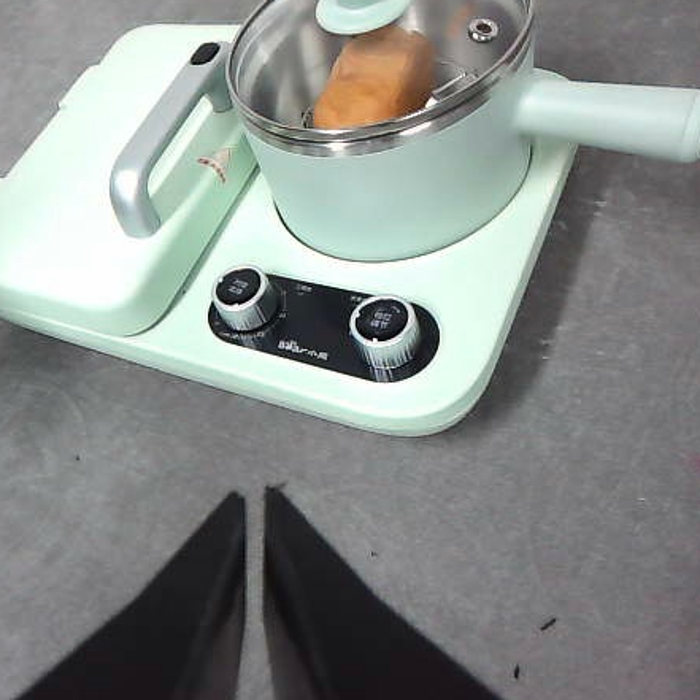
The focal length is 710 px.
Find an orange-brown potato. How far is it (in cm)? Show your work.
Position in the image: (384, 69)
Edge pixels: (330, 76), (432, 76)
Size in pixels = 432 - 330 = 102 px
Actual size ≈ 5.1 cm
Depth = focal length × actual size / size in pixels = 710 × 5.1 / 102 = 35.5 cm
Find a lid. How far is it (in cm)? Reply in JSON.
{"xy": [472, 11], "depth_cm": 35.6}
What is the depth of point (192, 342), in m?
0.412
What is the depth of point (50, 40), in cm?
79.5
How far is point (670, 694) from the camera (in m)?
0.296
